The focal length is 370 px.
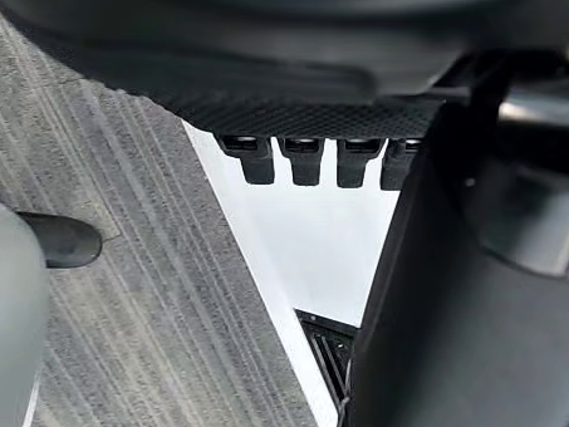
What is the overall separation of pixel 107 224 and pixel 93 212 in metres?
0.023

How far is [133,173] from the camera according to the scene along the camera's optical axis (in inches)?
23.69

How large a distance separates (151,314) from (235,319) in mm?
134

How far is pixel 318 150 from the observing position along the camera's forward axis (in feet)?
0.382

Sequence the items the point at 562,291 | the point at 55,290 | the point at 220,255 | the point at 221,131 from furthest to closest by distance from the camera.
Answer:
the point at 220,255
the point at 55,290
the point at 221,131
the point at 562,291

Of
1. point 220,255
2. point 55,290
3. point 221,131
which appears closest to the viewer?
point 221,131

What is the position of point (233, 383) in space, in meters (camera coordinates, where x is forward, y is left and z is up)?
(0.651, 0.089, -0.296)

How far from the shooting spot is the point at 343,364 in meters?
0.498

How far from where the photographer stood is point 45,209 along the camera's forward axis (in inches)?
21.87

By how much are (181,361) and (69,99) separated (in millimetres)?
412

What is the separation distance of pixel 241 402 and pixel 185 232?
1.026 feet

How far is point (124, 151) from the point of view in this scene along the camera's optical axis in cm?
59.7

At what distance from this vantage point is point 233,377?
2.138ft

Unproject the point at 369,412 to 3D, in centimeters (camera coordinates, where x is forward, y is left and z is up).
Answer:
(5.7, -1.4, -3.2)

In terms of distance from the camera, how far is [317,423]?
0.718 meters

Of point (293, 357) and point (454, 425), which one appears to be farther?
point (293, 357)

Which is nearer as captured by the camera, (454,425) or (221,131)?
(454,425)

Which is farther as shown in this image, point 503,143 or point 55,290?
point 55,290

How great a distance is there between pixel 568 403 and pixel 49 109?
0.641 metres

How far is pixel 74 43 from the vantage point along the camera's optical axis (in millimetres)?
52

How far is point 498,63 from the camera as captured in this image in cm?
4.6

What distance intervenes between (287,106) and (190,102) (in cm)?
1.7

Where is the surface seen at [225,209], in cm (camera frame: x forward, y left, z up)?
(63.9, 9.5, 0.7)
